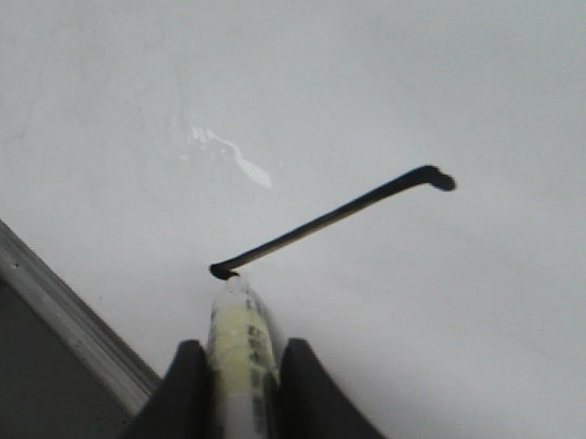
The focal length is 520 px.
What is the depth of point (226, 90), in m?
0.19
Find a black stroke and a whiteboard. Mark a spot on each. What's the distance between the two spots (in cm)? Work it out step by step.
Black stroke: pixel (329, 222), depth ≈ 16.9 cm
Whiteboard: pixel (382, 81), depth ≈ 15.9 cm
Difference in the image plane ≈ 4.4 cm
Depth difference = 16.9 - 15.9 = 1.0 cm
Distance = √(difference in the image plane² + depth difference²) = √(4.4² + 1.0²) = 4.5 cm
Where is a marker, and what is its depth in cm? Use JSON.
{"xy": [241, 349], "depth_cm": 11.0}
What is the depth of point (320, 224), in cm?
17.1
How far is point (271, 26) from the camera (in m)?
0.18
